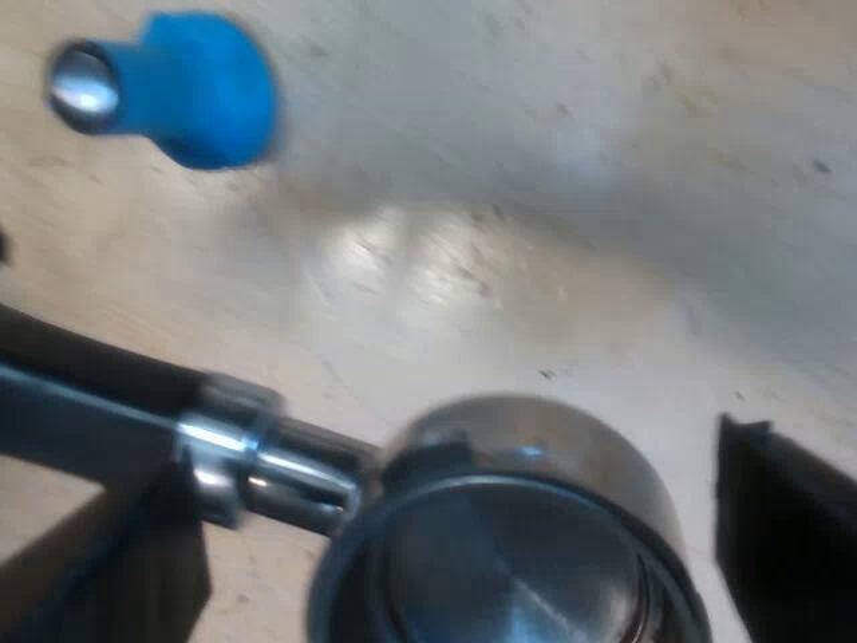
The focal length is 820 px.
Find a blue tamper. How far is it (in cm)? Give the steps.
Location: (192, 87)
Edges: (48, 91), (276, 91)
Size in pixels = 276 − 48 = 228 px
Physical size ≈ 7.2 cm
Depth = focal length × physical size ÷ size in pixels = 820 × 7.2 ÷ 228 = 25.9 cm
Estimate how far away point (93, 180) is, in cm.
30.4
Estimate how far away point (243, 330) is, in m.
0.305
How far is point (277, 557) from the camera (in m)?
0.328
